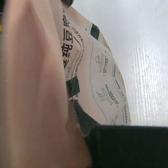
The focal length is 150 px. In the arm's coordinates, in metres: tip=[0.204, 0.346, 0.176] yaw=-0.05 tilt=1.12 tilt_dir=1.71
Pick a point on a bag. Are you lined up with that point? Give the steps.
Bag: pixel (97, 70)
Spot straight below the gripper: (98, 109)
Gap right in the image ≈ 0.025 m
Gap up in the image ≈ 0.037 m
Image right, in the arm's axes = (cos(yaw), sin(yaw)) = (cos(-0.05), sin(-0.05)) = (0.999, -0.050)
Image up, in the arm's axes = (-sin(yaw), cos(yaw)) = (0.050, 0.999)
Move = gap right · image right + gap up · image up = 0.025 · (0.999, -0.050) + 0.037 · (0.050, 0.999) = (0.027, 0.036) m
Goal = tip + move = (0.204, 0.346) + (0.027, 0.036) = (0.231, 0.382) m
Distance to move = √(0.027² + 0.036²) = 0.045 m
Lined up (within 0.02 m)? 0.045 ≥ 0.02, so no
